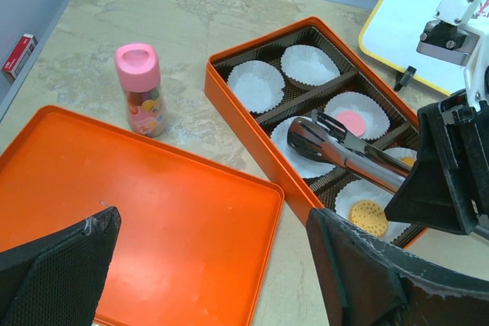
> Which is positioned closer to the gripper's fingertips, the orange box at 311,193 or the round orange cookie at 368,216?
the orange box
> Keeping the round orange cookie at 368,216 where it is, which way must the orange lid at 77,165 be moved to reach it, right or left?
right
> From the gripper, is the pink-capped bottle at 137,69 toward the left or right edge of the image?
left
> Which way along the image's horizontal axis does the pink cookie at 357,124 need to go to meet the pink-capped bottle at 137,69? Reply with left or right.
left
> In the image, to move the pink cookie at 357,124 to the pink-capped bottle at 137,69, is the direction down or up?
up
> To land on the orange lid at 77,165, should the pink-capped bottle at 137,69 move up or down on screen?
down
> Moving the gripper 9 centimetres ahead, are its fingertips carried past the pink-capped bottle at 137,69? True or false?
false
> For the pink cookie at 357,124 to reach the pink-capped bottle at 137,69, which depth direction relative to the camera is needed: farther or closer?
closer
